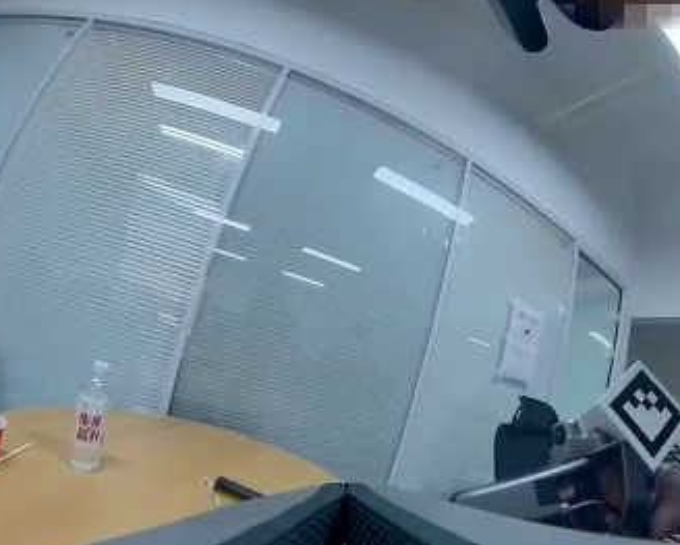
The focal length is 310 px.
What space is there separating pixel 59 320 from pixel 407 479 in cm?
175.1

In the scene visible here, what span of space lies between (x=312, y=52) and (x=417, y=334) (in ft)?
5.129

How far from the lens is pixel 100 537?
0.969 feet

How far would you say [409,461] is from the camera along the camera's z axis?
1.359m

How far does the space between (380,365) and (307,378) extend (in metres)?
0.347

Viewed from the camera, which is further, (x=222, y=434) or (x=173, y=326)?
(x=173, y=326)

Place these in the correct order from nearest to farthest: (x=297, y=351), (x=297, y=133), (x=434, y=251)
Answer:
(x=297, y=351) < (x=297, y=133) < (x=434, y=251)

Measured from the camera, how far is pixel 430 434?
1.418 m

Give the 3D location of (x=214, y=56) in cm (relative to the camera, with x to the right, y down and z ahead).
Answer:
(-59.1, -106.5, 136.4)

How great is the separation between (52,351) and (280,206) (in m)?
1.123

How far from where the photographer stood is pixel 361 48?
5.427 feet

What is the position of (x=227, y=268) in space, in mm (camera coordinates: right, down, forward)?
(-459, -25, 1243)

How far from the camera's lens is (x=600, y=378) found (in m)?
2.047

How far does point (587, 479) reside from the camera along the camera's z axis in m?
0.153

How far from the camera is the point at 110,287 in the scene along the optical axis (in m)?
1.081

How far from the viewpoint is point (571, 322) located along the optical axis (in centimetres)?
192.9

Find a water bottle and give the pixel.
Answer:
(90, 417)

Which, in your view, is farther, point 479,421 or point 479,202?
point 479,202
